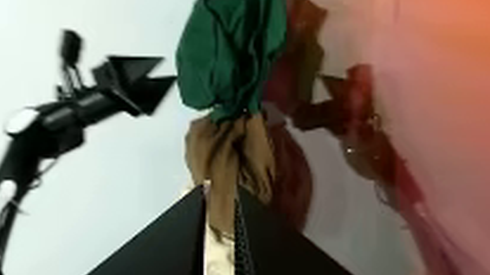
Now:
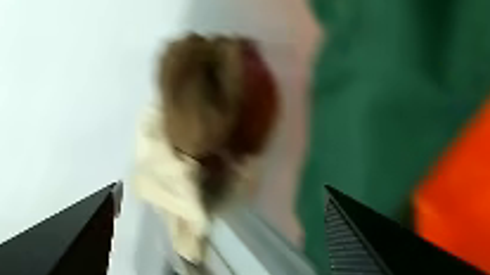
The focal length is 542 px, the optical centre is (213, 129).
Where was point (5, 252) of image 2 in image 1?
on the gripper
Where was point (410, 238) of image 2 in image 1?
on the gripper
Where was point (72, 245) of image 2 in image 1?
on the gripper
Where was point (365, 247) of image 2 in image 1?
on the gripper
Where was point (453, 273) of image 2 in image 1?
on the gripper
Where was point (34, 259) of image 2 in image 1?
on the gripper
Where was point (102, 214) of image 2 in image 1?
on the gripper
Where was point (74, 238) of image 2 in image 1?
on the gripper
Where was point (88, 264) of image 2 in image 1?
on the gripper
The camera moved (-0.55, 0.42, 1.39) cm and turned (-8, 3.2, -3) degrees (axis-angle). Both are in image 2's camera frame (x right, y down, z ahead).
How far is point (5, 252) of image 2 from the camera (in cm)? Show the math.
In image 1: it moves with the camera, so can't triangulate
Estimated depth: about 11.8 cm
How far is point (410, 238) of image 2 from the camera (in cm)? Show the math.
In image 1: it moves with the camera, so can't triangulate
Estimated depth: about 12.9 cm
